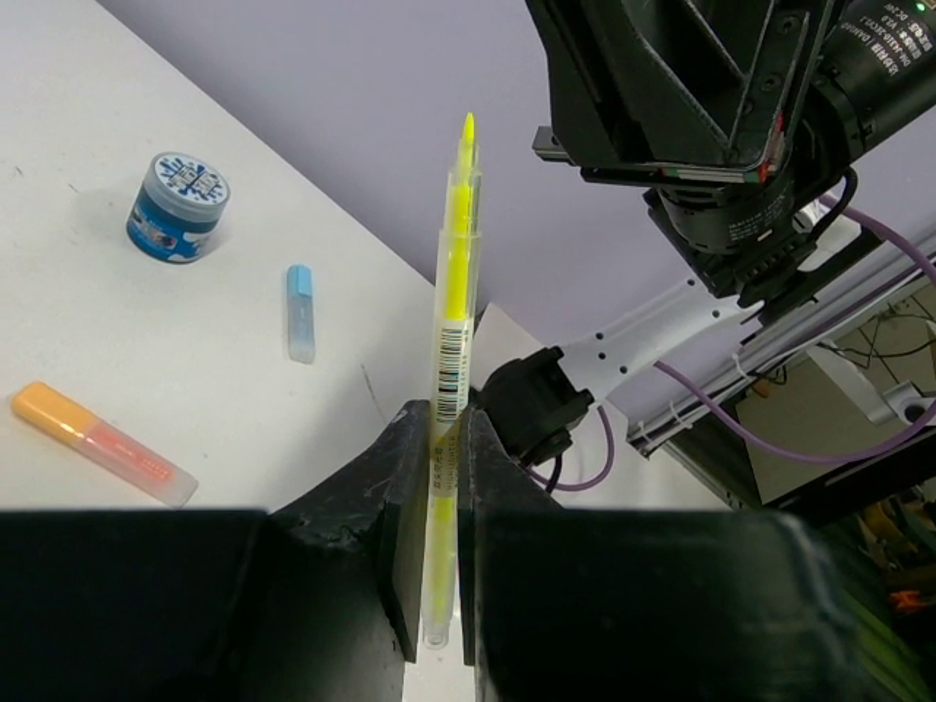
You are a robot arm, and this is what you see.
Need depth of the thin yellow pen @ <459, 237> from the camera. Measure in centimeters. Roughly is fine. 13 cm.
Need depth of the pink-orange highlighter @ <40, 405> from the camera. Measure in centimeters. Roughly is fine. 35 cm.
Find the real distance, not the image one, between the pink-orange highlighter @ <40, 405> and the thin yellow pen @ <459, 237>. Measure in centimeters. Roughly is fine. 34 cm.
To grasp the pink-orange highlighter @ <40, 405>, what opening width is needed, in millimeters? 23 mm.
